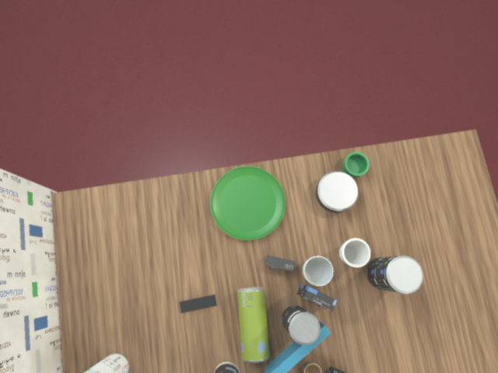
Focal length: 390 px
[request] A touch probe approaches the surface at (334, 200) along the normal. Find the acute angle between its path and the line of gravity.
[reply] 0 degrees
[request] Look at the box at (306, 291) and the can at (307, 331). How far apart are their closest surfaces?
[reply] 0.7 inches
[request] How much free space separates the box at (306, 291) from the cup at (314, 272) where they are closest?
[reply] 0.3 inches
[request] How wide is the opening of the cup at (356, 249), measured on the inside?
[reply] 1.9 inches
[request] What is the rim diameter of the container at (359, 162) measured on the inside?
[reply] 1.7 inches
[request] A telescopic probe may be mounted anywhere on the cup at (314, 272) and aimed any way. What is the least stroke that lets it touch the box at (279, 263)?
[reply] 0.7 inches
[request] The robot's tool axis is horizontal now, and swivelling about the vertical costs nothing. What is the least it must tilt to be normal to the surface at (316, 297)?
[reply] 90 degrees
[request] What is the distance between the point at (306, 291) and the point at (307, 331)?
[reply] 3.0 inches
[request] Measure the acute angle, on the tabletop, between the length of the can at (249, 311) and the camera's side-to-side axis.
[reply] 86 degrees
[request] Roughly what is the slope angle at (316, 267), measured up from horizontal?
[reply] 0 degrees
